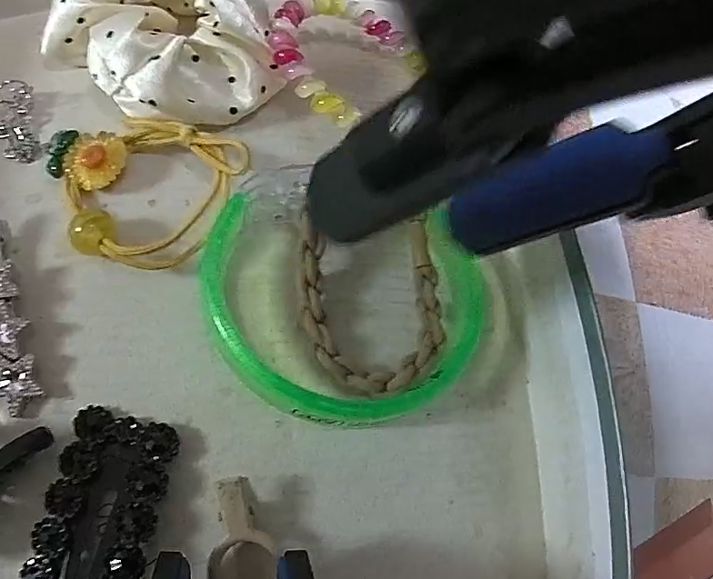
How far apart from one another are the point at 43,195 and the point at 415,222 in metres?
0.11

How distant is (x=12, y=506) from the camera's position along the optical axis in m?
0.11

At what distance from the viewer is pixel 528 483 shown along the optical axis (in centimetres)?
15.0

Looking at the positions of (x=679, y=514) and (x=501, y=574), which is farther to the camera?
(x=679, y=514)

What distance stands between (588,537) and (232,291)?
0.380 ft

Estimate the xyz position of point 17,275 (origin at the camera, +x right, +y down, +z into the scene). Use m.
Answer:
(-0.093, -0.008, 0.137)

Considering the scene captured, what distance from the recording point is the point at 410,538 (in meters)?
0.14

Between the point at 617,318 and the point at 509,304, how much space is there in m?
0.05

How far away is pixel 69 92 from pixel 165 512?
14.5 centimetres

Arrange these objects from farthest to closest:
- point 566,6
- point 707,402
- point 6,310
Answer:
point 707,402, point 6,310, point 566,6

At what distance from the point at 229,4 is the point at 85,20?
0.162ft

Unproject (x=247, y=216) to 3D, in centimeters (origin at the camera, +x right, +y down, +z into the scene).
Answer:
(-3.0, -2.1, 15.8)

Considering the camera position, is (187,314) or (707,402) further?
(707,402)

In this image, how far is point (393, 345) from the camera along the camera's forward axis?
0.15 m

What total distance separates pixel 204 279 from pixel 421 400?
63 millimetres

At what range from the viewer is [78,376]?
0.13m

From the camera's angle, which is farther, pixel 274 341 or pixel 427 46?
pixel 274 341

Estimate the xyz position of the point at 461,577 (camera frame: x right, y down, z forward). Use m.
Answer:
(0.031, 0.074, 0.134)

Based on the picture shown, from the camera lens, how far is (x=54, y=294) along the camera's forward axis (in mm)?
139

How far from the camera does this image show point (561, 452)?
0.475 ft

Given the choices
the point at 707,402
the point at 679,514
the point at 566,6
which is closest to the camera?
the point at 566,6

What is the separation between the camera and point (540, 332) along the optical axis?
159 mm

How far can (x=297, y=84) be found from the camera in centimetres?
17.3
